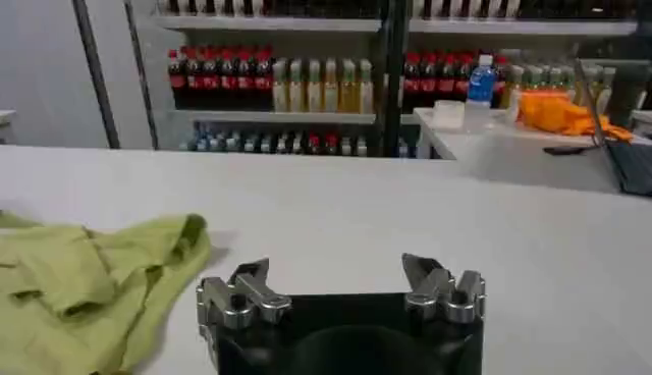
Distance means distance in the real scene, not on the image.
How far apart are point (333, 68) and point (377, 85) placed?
18.9 cm

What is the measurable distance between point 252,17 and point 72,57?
1.331 m

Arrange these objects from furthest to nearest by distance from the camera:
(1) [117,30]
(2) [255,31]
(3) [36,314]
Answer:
(1) [117,30] > (2) [255,31] > (3) [36,314]

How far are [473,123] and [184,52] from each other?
3.901 feet

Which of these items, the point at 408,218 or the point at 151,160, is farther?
the point at 151,160

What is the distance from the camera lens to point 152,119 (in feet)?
4.448

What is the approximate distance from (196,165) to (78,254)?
1.110ft

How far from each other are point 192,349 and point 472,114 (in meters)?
0.893

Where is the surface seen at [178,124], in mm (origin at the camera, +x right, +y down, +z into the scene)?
(-703, -321, 1563)

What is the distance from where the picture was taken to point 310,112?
4.644ft

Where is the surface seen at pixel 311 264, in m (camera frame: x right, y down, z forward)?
(-0.022, 0.083, 0.400)

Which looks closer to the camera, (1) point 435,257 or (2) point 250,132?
(1) point 435,257

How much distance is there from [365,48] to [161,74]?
93.6 centimetres

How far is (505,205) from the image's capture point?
548 mm

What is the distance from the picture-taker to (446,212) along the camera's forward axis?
52.3cm

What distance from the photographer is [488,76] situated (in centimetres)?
88.1

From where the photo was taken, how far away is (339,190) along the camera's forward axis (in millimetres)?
592

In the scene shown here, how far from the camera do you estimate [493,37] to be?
1.521m

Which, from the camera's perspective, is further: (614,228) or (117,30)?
(117,30)

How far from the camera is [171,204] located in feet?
1.757

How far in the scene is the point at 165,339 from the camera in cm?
29.9

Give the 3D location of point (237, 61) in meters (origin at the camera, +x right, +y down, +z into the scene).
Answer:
(-0.375, -0.539, 1.370)

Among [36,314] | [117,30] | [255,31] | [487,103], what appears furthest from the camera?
[117,30]
